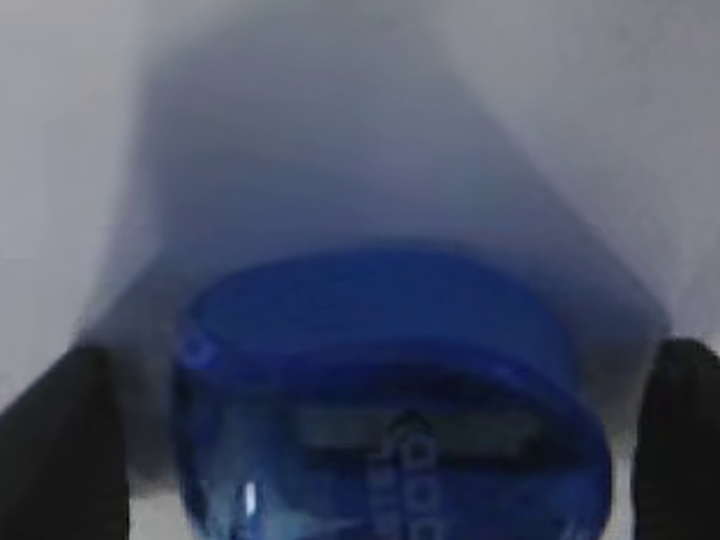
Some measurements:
[request] Guess how far point (538, 504) is from the lens.
1. 0.05 m 2. 0.11 m
[reply] 2. 0.11 m
[request] How much distance separates the camera from point (693, 158)?
1. 0.11 m 2. 0.06 m
[reply] 1. 0.11 m
[request] Work out how far point (308, 215) is from point (86, 446).
1. 0.10 m 2. 0.05 m 3. 0.03 m
[reply] 3. 0.03 m
[request] distance from camera to point (211, 349)?
1. 0.07 m 2. 0.10 m
[reply] 2. 0.10 m
